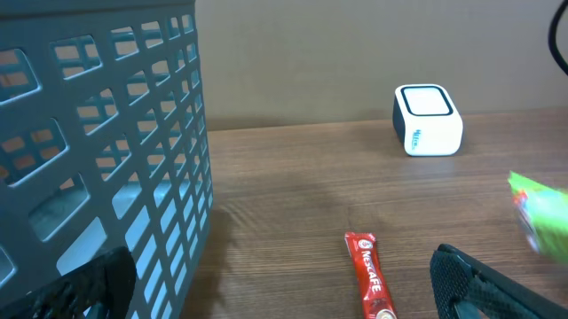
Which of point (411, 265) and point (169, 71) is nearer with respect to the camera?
point (169, 71)

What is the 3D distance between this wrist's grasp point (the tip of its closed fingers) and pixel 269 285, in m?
0.213

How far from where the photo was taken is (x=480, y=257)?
0.298m

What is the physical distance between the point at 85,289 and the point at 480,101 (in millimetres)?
727

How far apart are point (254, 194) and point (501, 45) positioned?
1.810 feet

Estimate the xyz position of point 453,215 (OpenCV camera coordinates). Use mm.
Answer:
(207, 69, 353)

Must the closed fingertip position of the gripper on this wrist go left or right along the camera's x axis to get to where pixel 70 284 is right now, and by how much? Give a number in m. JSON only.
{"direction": "left", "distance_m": 0.049}

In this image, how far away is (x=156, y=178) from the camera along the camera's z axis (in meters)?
0.199

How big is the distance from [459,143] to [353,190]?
20.2 cm

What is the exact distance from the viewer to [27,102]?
96 millimetres

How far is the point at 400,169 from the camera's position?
1.470 feet

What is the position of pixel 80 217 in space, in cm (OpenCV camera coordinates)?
(-8.7, 2.4, 12.1)

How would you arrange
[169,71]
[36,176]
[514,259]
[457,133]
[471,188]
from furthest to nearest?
1. [457,133]
2. [471,188]
3. [514,259]
4. [169,71]
5. [36,176]

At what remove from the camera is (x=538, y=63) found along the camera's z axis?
0.567 m

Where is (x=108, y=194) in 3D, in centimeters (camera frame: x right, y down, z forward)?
(-8.7, 1.7, 14.1)

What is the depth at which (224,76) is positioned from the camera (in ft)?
1.903

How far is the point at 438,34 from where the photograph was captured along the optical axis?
0.539 m

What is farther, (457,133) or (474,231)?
(457,133)

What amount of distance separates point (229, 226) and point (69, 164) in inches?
10.41

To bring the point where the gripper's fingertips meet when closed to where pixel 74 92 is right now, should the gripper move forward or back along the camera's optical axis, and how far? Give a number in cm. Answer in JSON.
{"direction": "forward", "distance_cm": 2.3}

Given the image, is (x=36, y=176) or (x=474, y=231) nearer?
(x=36, y=176)

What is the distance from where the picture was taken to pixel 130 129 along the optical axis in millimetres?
161

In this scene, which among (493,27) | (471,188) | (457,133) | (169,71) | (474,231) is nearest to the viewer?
(169,71)

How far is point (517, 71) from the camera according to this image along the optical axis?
0.575m

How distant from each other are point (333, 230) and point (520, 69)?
54.3 centimetres

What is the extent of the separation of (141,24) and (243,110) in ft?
1.483

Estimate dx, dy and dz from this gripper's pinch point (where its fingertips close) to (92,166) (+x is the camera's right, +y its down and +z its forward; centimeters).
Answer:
(-8.6, -3.1, 3.3)
